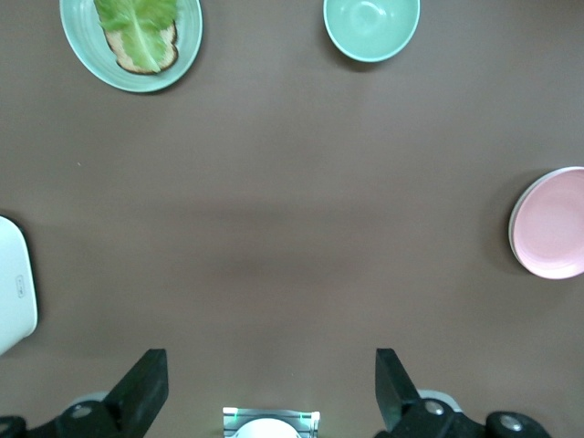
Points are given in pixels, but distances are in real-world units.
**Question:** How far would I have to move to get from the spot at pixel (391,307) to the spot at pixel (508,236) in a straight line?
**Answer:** Roughly 0.245 meters.

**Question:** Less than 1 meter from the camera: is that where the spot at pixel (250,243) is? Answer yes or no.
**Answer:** Yes.

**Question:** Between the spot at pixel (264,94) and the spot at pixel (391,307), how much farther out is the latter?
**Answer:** Roughly 0.105 meters.

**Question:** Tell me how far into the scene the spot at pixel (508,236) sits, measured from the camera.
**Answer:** Roughly 0.632 meters.

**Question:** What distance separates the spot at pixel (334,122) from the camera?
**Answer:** Roughly 0.573 meters.

